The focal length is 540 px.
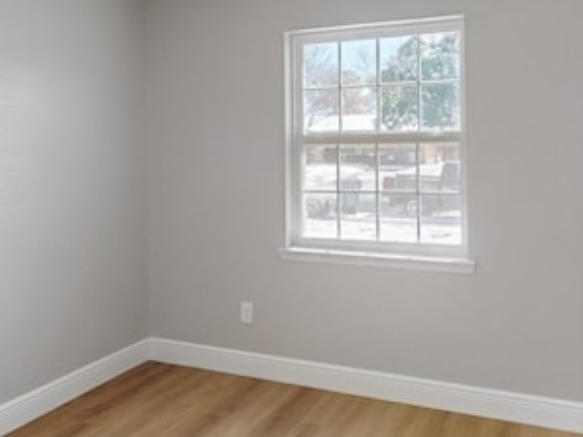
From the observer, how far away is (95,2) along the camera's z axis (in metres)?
3.16

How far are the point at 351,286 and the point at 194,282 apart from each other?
1068 mm

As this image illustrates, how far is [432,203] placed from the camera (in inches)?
116

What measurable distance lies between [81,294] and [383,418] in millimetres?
1805

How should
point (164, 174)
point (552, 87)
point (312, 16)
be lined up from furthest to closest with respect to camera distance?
1. point (164, 174)
2. point (312, 16)
3. point (552, 87)

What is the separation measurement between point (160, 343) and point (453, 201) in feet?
6.98

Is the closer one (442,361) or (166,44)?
(442,361)

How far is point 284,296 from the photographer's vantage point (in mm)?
3315

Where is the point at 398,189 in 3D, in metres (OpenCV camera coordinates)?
(0.62, -0.17, 3.02)

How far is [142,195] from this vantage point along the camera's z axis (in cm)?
364

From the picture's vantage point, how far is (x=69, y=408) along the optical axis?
316cm

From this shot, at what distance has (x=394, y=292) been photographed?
118 inches

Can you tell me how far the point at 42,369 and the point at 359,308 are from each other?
171 centimetres

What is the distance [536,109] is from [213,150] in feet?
6.27

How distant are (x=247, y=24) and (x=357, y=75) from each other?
0.77 metres

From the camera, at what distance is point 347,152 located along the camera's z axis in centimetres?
315

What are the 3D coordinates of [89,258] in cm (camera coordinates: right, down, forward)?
(-115, 21, 330)

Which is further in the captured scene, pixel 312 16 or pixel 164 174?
pixel 164 174

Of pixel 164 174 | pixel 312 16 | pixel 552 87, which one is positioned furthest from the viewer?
pixel 164 174

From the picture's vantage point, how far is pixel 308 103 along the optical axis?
3.22m

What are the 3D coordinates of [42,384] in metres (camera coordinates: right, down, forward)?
(-1.29, 0.85, 3.09)

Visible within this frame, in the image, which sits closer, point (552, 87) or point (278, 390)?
point (552, 87)

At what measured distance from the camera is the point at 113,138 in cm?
338
